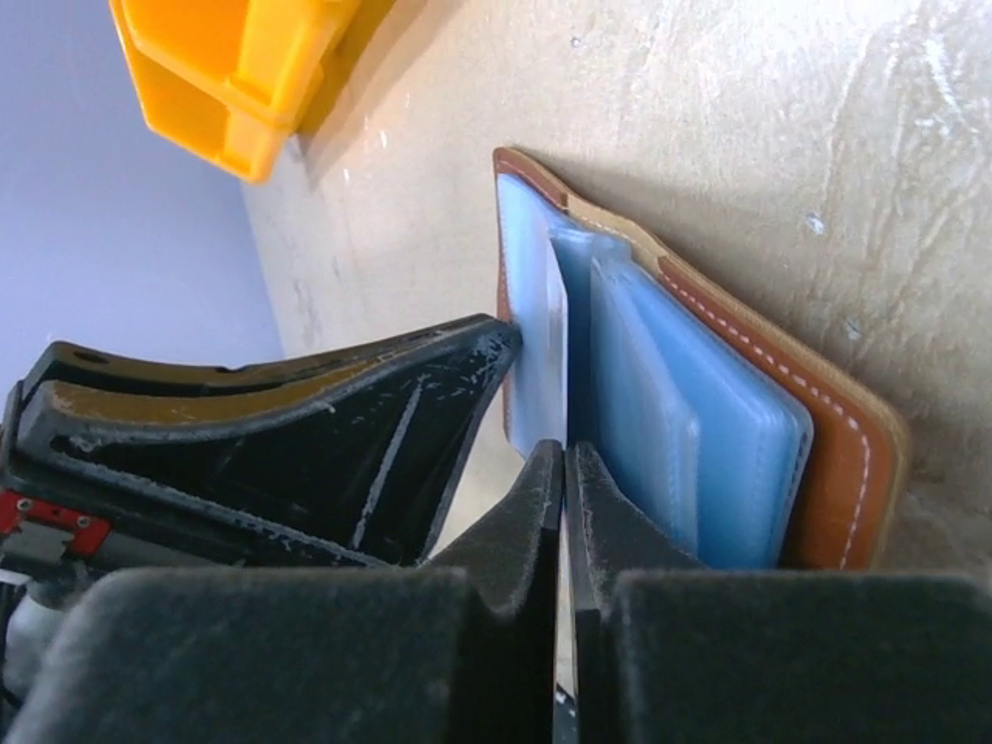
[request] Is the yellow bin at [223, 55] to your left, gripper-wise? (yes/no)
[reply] Yes
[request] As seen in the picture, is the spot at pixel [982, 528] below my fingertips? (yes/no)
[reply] Yes
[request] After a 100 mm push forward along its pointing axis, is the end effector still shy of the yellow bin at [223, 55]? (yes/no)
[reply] Yes
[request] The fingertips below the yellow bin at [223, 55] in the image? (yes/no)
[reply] Yes
